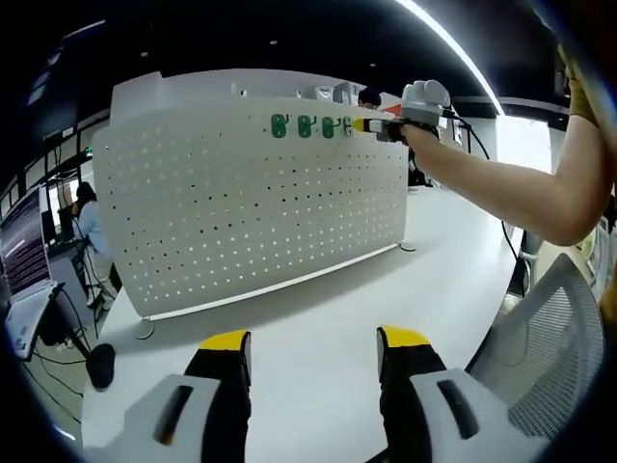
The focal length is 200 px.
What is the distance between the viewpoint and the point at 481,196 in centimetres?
20.9

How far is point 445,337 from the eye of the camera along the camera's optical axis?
242mm

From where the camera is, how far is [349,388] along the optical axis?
0.196 meters

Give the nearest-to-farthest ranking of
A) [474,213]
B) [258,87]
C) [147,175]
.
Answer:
1. [147,175]
2. [474,213]
3. [258,87]

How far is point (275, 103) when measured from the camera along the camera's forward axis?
11.78 inches

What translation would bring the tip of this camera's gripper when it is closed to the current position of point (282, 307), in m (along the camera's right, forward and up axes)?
(-0.050, 0.235, -0.081)

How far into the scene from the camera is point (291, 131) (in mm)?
331

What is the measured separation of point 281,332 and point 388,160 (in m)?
0.450

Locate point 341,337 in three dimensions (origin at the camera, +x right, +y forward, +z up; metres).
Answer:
(0.046, 0.281, -0.153)

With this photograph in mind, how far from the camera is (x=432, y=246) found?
55.2 centimetres

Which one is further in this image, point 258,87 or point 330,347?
point 258,87

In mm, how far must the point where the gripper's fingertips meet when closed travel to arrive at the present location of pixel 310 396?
156

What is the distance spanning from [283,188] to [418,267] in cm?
36.5

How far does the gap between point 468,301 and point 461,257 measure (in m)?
0.213

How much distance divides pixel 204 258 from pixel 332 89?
2910mm

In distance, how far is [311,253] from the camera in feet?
1.414

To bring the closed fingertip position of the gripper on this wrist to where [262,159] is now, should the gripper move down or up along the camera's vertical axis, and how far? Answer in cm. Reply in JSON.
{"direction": "up", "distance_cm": 18.0}

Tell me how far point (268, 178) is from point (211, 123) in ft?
0.460

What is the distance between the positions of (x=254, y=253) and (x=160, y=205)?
193mm

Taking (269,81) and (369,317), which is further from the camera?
(269,81)

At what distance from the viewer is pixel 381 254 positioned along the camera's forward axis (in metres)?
0.535

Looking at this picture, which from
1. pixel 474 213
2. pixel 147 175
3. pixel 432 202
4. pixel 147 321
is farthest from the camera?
pixel 432 202

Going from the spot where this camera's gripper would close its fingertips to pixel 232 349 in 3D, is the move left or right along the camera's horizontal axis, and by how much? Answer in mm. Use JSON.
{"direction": "left", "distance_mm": 37}

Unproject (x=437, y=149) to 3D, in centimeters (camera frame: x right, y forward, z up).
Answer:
(18.1, 23.5, 12.4)

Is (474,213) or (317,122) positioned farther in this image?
(474,213)

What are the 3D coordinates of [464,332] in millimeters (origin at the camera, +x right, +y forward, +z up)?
(252, 239, -159)

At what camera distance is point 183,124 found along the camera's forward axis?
24.0 centimetres
